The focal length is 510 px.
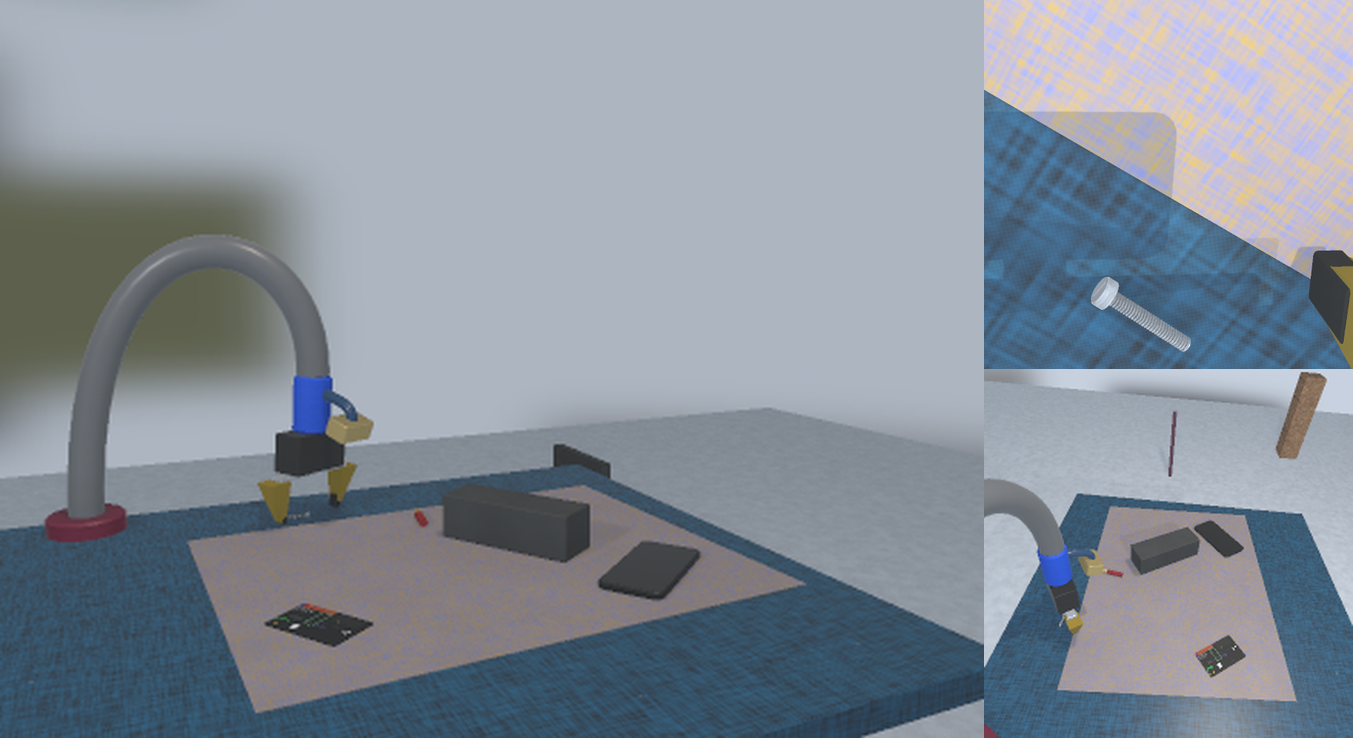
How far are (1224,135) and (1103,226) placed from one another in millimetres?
35

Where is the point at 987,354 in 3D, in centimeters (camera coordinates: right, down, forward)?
(-4.7, 4.4, 12.8)

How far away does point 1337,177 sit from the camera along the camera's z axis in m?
0.124

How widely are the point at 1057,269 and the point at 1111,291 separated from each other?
0.58 inches

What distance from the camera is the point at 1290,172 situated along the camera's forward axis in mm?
121

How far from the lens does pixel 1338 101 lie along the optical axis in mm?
117

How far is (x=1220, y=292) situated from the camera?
13.1cm

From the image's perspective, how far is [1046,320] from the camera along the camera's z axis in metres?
0.127

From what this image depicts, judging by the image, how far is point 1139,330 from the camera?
0.132 metres

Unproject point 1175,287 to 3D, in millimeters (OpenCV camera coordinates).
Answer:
(2, 26, 129)

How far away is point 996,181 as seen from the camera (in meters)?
0.113

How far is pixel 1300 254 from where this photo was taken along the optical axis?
0.130 metres

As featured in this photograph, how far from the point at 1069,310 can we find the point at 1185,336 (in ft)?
0.099

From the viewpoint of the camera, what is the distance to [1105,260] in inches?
4.86

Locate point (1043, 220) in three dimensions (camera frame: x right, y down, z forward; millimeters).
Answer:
(-29, 8, 118)

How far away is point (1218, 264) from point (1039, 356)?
0.172 ft
